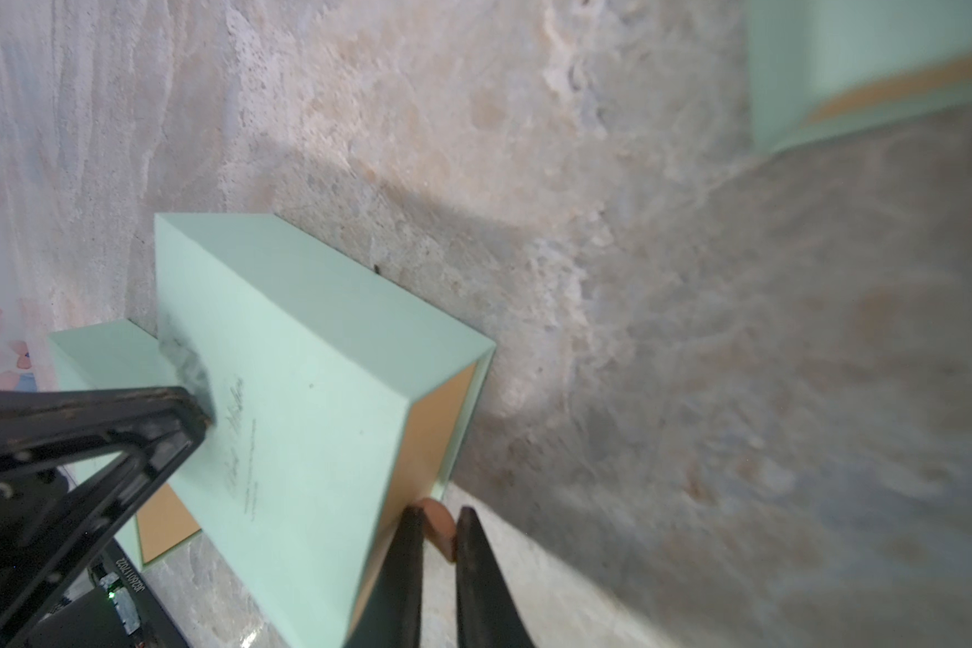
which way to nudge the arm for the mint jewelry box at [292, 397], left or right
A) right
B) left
B
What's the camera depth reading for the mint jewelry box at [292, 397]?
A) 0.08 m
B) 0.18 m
A
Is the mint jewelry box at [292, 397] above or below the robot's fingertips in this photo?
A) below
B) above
B
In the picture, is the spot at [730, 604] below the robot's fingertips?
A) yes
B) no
A
